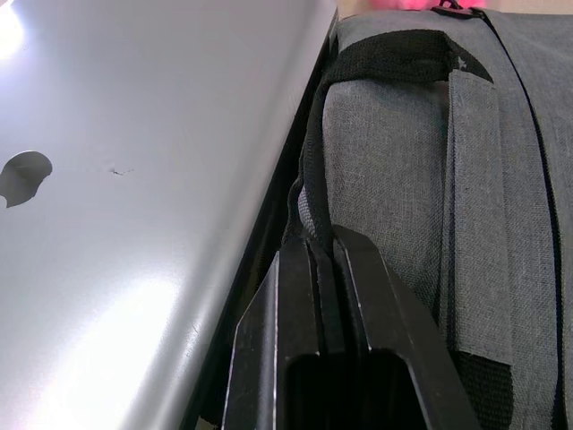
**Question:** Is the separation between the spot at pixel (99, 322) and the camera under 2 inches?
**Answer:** No.

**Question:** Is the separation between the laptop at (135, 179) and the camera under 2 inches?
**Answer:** No.

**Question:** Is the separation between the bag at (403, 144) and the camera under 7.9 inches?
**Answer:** Yes.

